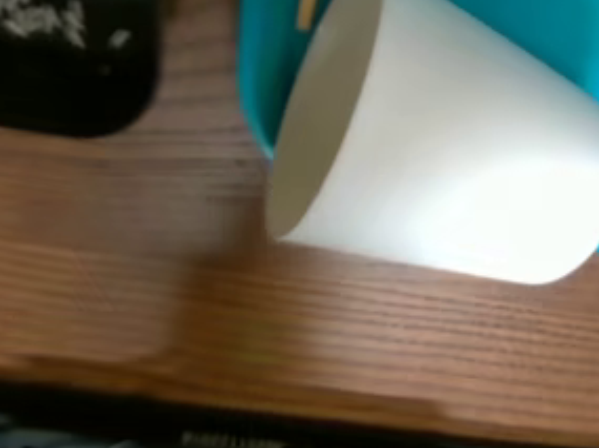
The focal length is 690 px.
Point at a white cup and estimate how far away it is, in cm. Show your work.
Position in the image: (455, 156)
Edge pixels: (432, 266), (477, 22)
Size in the image = sqrt((477 - 432)^2 + (266 - 22)^2) = 248 px
Physical size: about 6.2 cm
Depth = focal length * physical size / size in the image = 690 * 6.2 / 248 = 17.2 cm
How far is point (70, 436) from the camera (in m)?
0.291
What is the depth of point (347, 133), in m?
0.149
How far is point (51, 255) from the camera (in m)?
0.271
